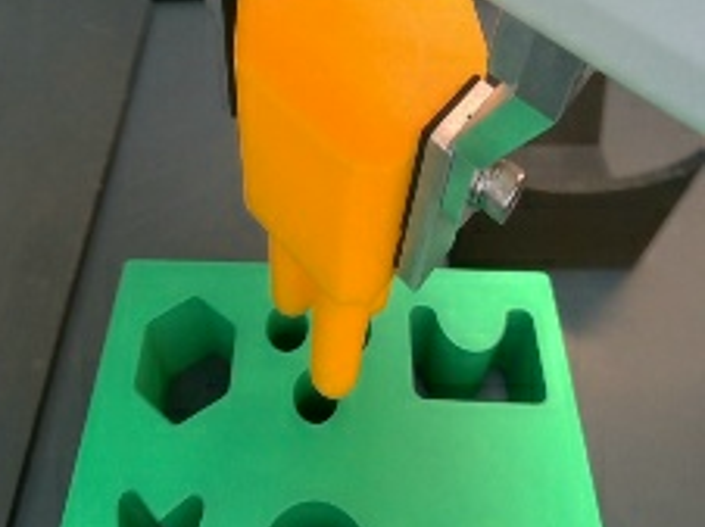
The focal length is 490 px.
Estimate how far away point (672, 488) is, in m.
0.251
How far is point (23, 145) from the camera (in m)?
0.309
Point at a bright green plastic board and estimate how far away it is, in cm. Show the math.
Location: (425, 478)
Endpoints: (79, 459), (584, 459)
Apparent span = 584 − 79 = 505 px
Actual span ≈ 22.6 cm
Depth = focal length × actual span ÷ apparent span = 490 × 22.6 ÷ 505 = 21.9 cm
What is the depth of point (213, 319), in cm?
26.5
